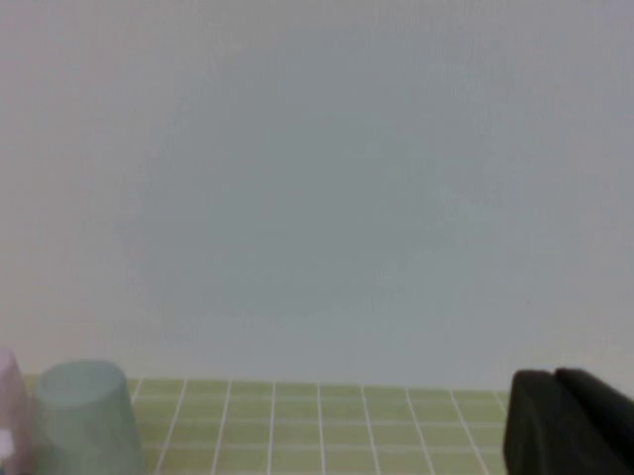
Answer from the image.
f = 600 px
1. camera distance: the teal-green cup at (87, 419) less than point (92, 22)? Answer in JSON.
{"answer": true}
